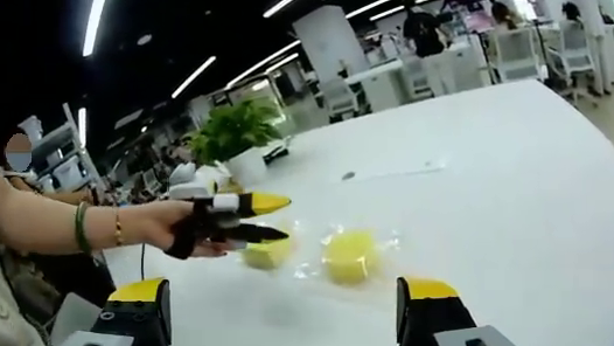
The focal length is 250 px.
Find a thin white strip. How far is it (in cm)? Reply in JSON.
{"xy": [180, 90], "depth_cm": 535.2}
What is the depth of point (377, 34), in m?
4.95
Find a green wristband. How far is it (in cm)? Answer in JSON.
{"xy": [82, 239], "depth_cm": 25.0}
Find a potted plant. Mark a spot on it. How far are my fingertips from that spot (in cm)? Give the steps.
Where the fingertips would meet: pixel (302, 274), depth ≈ 12.8 cm
Potted plant: pixel (235, 130), depth ≈ 87.7 cm
Ahead = object depth - fingertip depth = 87.7 - 12.8 = 74.9 cm
Right of the fingertips ≈ -18.1 cm
Down from the fingertips ≈ -21.2 cm
Straight-line distance = sqrt(ahead^2 + right^2 + down^2) = sqrt(74.9^2 + (-18.1)^2 + (-21.2)^2) = 79.9 cm
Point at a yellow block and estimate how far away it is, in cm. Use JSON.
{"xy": [351, 258], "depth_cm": 30.8}
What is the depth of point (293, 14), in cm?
503.1
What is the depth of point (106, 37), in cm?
236.5
